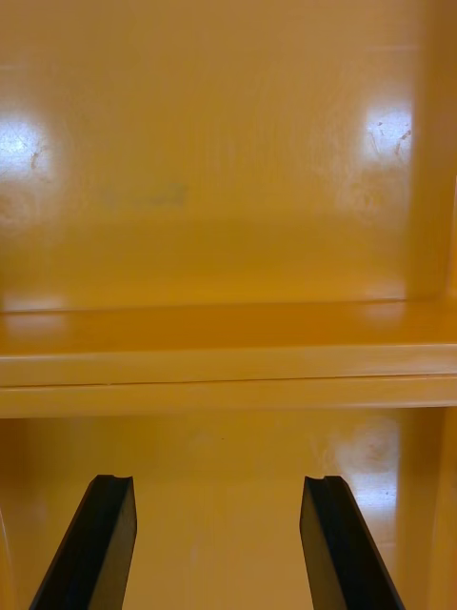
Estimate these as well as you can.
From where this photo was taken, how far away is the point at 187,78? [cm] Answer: It's 19.7 cm away.
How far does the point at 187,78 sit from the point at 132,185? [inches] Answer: ~2.5 in
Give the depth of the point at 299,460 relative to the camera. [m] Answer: Roughly 0.248 m.
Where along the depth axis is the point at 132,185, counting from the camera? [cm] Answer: Somewhere near 21.0 cm.
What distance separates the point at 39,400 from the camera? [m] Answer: The depth is 0.171 m.
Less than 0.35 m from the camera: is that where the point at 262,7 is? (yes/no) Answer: Yes.
